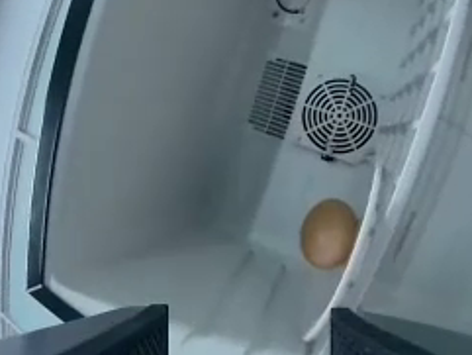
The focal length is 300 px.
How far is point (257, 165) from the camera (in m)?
0.35
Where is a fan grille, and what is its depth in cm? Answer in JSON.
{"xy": [341, 112], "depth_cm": 30.4}
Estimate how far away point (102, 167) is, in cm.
20.5
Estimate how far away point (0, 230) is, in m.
1.32
